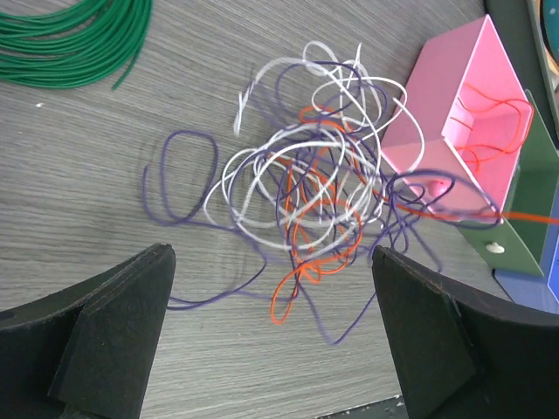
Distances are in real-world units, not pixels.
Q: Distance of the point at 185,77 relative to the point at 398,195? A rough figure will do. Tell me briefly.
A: I'd say 26 cm.
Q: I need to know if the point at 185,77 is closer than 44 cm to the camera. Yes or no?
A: yes
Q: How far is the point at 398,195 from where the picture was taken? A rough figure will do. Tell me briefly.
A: It's 38 cm away.
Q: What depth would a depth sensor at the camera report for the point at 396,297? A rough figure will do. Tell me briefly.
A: Approximately 12 cm.
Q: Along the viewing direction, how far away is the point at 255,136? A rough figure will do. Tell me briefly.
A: I'd estimate 27 cm.
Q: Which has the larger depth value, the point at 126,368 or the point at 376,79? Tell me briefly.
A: The point at 376,79 sits farther back.
